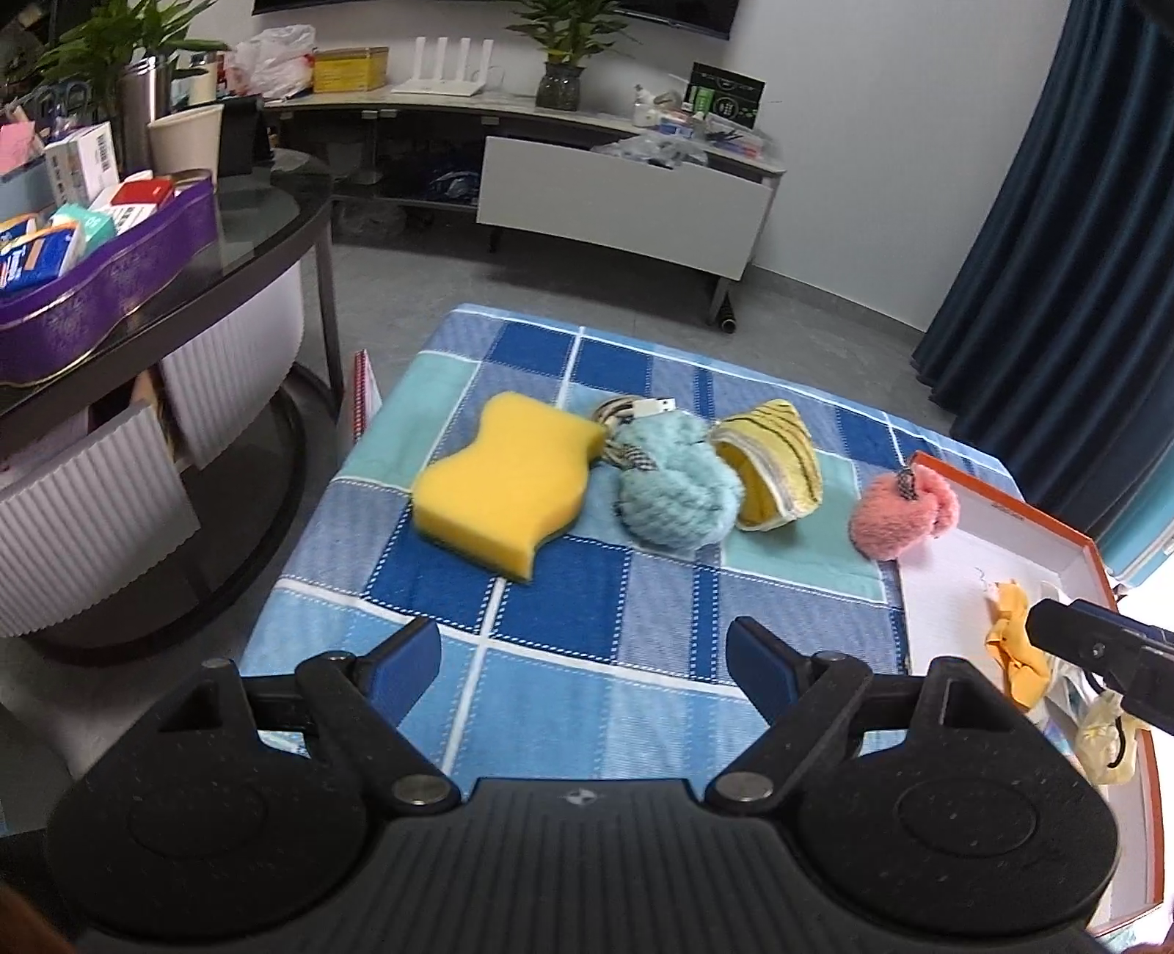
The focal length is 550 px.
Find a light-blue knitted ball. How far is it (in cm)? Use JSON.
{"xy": [676, 492], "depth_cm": 25.2}
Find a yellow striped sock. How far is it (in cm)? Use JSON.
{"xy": [775, 470], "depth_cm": 26.1}
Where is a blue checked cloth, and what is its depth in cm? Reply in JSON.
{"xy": [588, 661], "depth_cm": 23.1}
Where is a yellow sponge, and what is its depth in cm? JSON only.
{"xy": [507, 492], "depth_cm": 25.1}
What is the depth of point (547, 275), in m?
1.250
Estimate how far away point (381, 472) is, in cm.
27.8
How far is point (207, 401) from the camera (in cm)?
39.5
